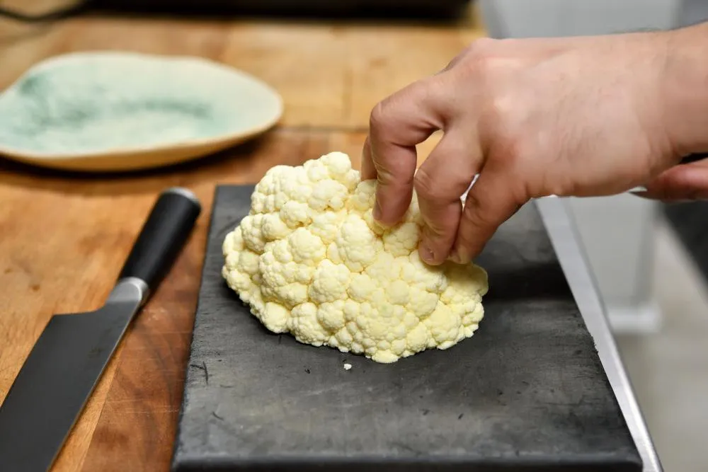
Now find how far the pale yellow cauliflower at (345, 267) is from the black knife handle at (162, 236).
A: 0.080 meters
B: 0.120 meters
B

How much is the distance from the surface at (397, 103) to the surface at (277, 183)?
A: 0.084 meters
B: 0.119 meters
A

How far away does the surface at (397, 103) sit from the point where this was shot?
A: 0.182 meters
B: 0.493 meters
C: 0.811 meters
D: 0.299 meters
B

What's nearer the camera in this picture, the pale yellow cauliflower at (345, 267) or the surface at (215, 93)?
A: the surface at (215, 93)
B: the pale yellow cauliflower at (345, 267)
B

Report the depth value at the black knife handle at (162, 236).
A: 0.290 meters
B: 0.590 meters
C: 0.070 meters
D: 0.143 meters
B

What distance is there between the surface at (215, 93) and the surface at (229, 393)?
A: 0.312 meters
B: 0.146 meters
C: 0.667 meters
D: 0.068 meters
A

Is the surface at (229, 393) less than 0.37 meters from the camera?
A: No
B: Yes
A

